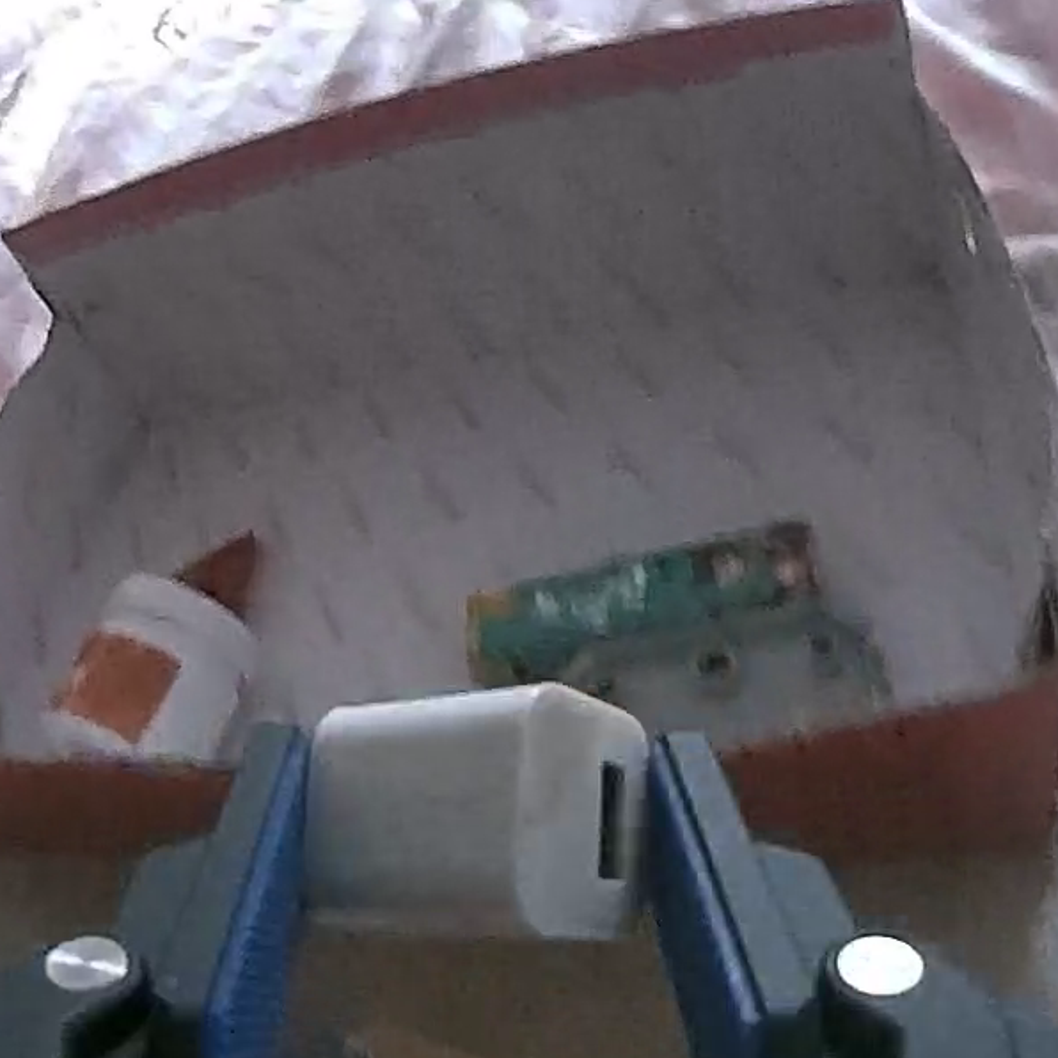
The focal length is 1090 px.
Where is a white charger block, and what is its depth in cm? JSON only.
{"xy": [469, 806], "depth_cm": 10.1}
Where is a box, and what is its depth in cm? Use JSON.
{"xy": [567, 311], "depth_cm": 31.3}
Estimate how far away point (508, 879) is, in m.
0.096
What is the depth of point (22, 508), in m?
0.319
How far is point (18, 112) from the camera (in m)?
0.754
